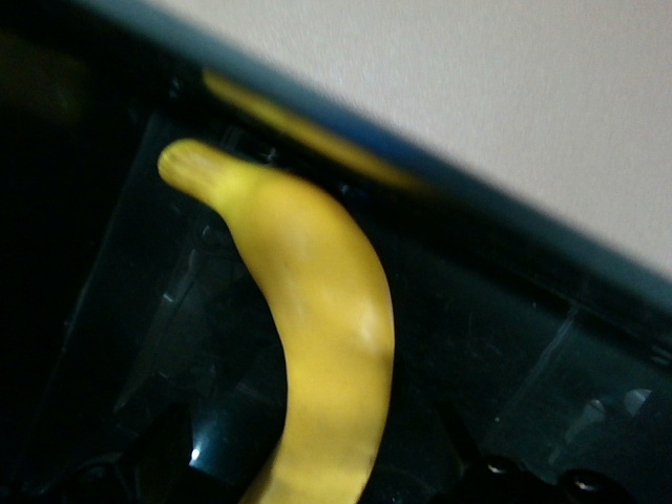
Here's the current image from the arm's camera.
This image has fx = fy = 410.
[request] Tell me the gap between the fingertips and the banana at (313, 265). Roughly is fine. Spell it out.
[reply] eighty millimetres
